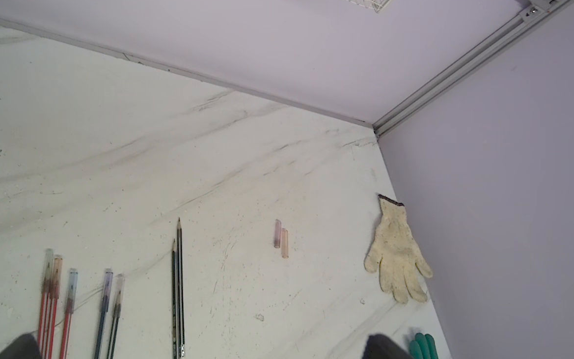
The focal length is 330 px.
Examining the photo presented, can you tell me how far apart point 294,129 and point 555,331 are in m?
0.54

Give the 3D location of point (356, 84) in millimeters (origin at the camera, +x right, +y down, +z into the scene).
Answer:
(154, -214, 844)

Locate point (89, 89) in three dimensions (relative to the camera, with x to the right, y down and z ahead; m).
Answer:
(-0.333, -0.144, 0.496)

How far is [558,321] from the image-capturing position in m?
0.68

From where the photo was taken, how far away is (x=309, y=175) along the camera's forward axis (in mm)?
729

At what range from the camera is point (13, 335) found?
0.32 m

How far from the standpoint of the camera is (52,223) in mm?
385

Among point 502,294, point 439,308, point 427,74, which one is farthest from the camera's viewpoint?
point 427,74

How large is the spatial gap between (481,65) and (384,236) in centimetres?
41.0

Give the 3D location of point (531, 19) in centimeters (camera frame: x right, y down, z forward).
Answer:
(45.1, -29.1, 75.6)

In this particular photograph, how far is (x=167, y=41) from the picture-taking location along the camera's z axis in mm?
601

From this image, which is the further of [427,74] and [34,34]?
[427,74]

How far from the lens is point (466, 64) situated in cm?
84.0

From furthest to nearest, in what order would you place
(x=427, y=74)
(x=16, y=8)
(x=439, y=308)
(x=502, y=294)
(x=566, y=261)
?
(x=427, y=74) > (x=439, y=308) > (x=502, y=294) > (x=566, y=261) > (x=16, y=8)

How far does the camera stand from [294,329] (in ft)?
1.81

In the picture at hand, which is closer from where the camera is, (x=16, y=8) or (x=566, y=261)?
(x=16, y=8)

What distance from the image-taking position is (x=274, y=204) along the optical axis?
0.64m

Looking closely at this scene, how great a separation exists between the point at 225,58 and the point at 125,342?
52.1cm

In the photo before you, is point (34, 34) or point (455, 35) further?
point (455, 35)

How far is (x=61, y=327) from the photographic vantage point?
0.35 metres

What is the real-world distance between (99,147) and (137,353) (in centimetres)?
28.4

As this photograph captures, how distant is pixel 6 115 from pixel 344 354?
24.90 inches

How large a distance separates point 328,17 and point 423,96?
0.36 m
